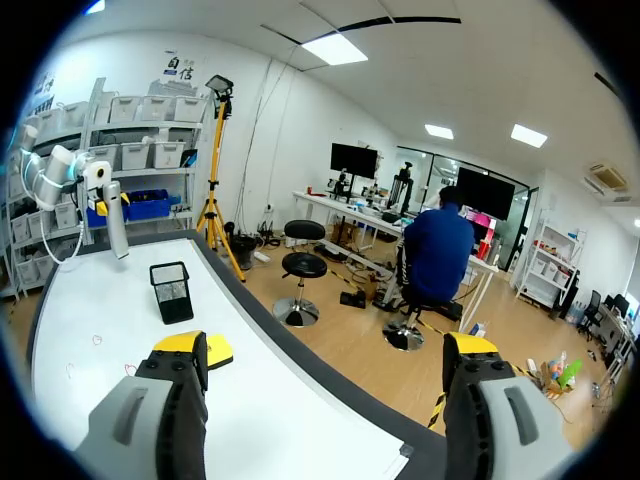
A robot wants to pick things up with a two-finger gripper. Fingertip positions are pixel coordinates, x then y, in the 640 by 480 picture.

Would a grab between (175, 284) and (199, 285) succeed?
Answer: Yes

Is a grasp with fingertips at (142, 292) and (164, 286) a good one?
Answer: Yes

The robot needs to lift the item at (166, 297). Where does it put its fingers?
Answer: [[151, 298], [194, 293]]

